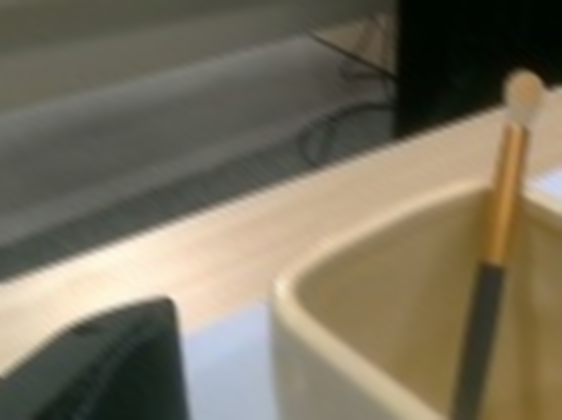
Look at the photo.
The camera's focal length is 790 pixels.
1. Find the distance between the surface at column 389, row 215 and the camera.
18.7 centimetres
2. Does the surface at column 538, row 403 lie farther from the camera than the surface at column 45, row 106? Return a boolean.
false
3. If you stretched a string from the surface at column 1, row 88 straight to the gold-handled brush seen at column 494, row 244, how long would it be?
131.2 centimetres
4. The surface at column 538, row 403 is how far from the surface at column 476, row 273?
4.5 centimetres
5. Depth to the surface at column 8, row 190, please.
164.2 centimetres
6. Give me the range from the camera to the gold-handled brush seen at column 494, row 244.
18.9 centimetres
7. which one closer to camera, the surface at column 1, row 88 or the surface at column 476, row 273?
the surface at column 476, row 273
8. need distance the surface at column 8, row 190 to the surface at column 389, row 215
154.7 centimetres
